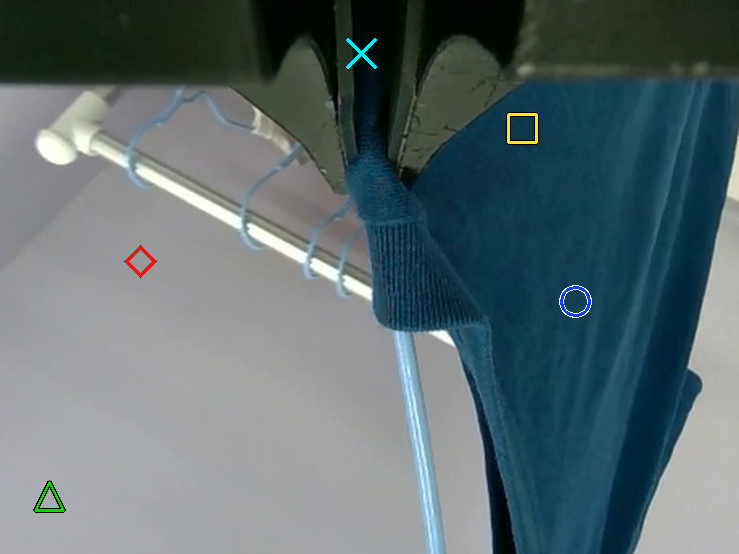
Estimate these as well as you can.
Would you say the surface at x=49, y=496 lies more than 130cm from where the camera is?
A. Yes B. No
B.
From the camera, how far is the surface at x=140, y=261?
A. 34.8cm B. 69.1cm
B.
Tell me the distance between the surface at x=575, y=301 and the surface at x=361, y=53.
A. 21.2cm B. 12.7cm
B.
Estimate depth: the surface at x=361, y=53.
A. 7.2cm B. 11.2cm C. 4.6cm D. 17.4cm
B.
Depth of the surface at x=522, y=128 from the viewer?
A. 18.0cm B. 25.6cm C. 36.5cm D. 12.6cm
A.
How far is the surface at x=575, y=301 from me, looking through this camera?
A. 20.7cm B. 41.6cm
A.
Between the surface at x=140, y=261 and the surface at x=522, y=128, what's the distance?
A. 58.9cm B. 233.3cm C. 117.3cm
A.
